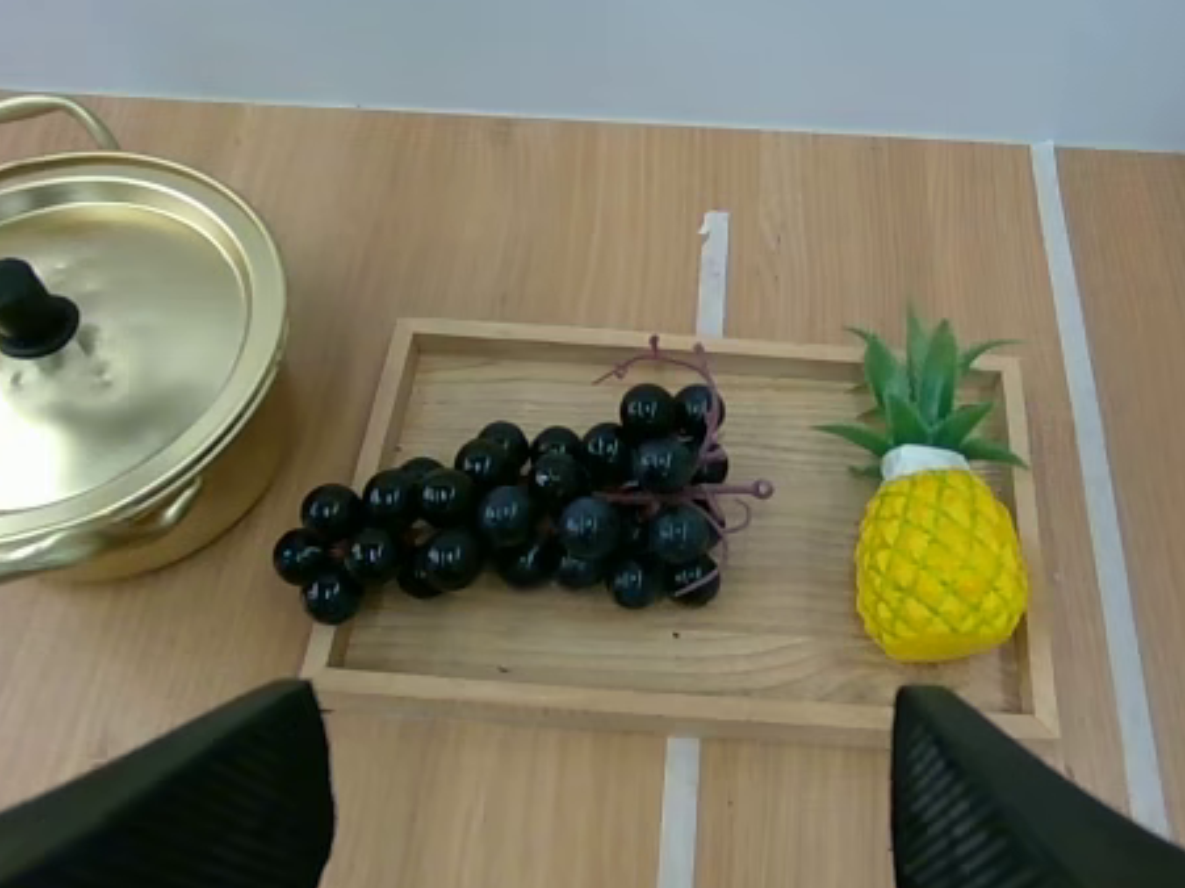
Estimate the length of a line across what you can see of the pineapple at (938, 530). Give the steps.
Actual span: about 11.0 cm
Edges: (904, 358), (963, 654)
Span in the image = sqrt((963 - 904)^2 + (654 - 358)^2) = 302 px
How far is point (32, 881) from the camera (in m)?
0.07
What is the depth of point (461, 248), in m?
0.48
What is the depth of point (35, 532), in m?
0.32
